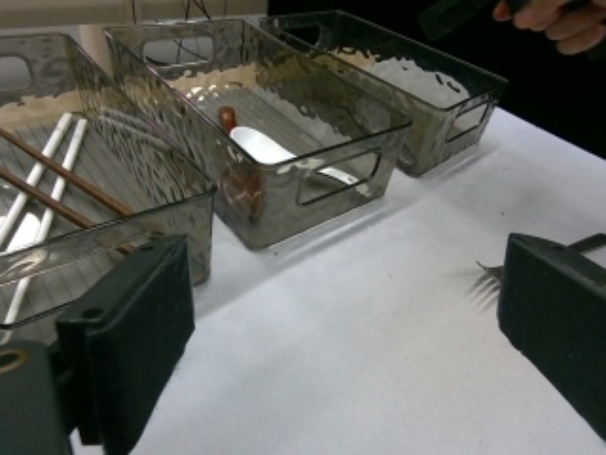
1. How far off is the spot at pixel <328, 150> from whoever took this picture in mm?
278
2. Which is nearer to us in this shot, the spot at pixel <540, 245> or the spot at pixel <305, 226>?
spot at pixel <540, 245>
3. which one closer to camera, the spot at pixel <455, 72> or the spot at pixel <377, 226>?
spot at pixel <377, 226>
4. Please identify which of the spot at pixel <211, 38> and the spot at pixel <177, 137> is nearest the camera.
spot at pixel <177, 137>
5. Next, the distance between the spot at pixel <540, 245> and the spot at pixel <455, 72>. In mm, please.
463
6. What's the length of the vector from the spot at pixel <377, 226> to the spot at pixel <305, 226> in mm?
66
